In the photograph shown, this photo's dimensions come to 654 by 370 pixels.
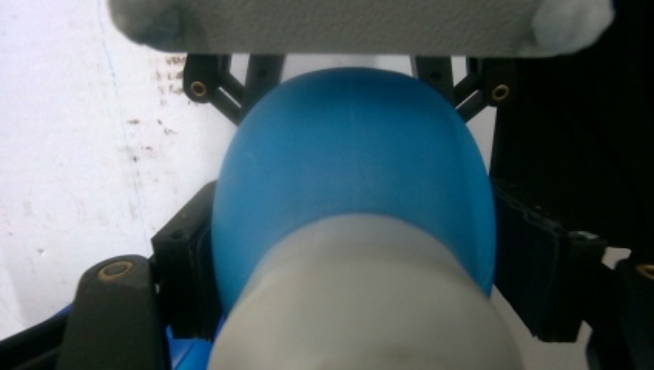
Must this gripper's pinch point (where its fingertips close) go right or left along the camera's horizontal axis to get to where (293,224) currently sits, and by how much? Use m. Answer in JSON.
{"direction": "left", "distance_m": 0.017}

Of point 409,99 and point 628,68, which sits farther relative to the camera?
point 628,68

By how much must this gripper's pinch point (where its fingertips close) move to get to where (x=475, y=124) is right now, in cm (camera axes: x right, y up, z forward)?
(10.2, 5.4, 13.8)

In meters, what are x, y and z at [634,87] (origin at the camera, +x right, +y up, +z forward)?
(0.273, 0.087, 0.295)

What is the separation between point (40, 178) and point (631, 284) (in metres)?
0.400

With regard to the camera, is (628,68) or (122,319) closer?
(122,319)

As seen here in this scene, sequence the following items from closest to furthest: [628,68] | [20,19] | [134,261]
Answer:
[134,261]
[20,19]
[628,68]

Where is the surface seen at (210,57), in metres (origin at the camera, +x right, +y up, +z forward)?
(-0.029, 0.032, 0.082)

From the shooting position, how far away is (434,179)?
0.075 m

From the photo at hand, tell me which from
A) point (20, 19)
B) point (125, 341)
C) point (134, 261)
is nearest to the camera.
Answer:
point (125, 341)

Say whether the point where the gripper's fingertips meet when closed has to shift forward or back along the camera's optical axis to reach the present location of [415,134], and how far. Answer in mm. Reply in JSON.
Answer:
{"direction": "back", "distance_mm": 38}

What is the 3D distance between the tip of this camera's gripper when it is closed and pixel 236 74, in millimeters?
189

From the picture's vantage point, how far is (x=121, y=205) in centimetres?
30.1

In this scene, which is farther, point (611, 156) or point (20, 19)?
point (611, 156)

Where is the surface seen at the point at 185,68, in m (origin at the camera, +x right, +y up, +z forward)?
(-0.036, 0.030, 0.084)

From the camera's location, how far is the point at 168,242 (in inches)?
3.26

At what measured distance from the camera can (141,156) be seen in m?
0.285

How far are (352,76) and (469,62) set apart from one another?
0.032m

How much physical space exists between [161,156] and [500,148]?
1.148 feet

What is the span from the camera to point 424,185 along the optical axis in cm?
7.6

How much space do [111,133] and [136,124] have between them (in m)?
0.025

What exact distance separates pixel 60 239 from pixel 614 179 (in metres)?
0.544

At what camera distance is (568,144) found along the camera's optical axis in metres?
0.347

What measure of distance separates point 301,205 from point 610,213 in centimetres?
40.4

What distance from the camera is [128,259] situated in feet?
0.282

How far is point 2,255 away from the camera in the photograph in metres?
0.330

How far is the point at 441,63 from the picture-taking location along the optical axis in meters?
0.082
